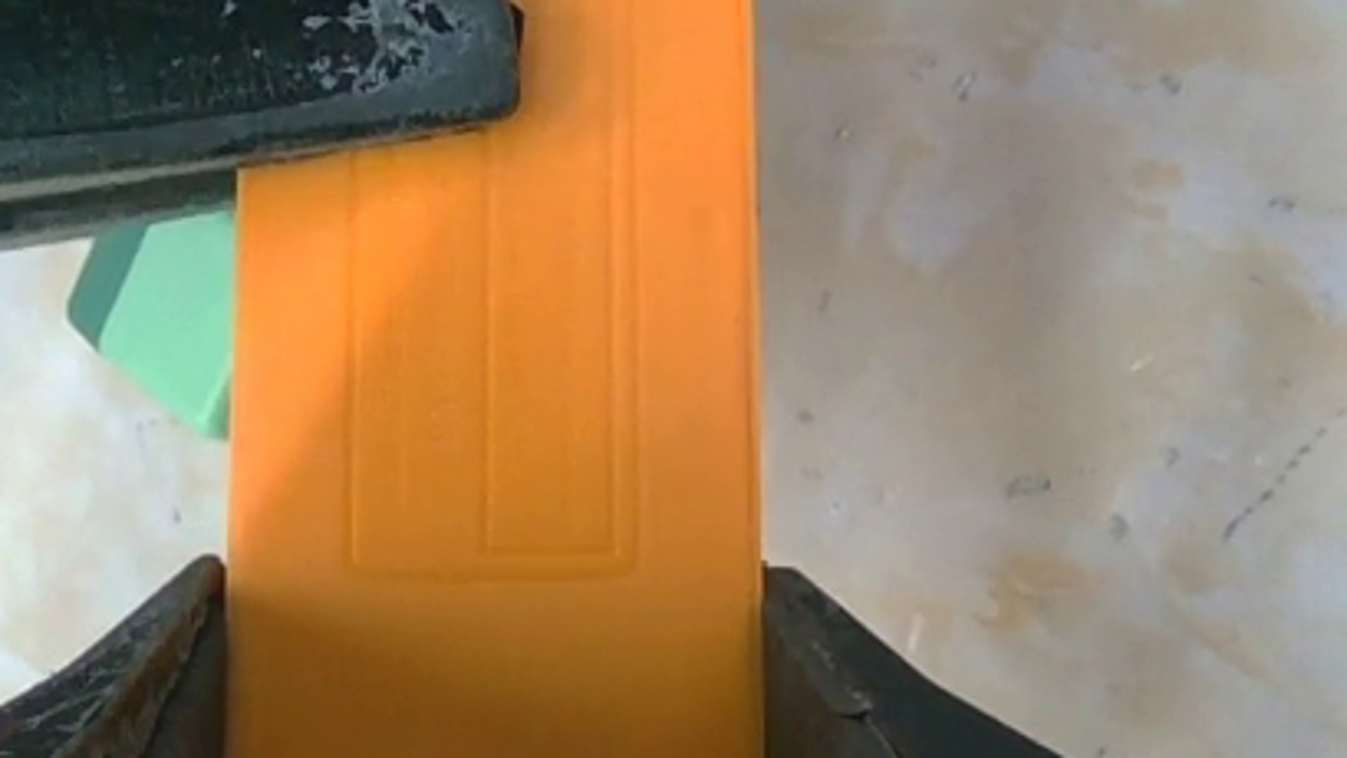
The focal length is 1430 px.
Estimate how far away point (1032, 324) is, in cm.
20.0
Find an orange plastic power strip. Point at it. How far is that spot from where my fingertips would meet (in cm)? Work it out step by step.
Where the fingertips would meet: at (512, 592), depth ~ 14.9 cm
Orange plastic power strip: at (495, 449), depth ~ 13.0 cm
Ahead = object depth - fingertip depth = 13.0 - 14.9 = -1.9 cm
Right of the fingertips ~ -0.1 cm
Down from the fingertips ~ -1.5 cm
Straight-line distance = sqrt(ahead**2 + right**2 + down**2) = sqrt((-1.9)**2 + (-0.1)**2 + (-1.5)**2) = 2.4 cm
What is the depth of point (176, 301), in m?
0.255
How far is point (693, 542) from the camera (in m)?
0.129
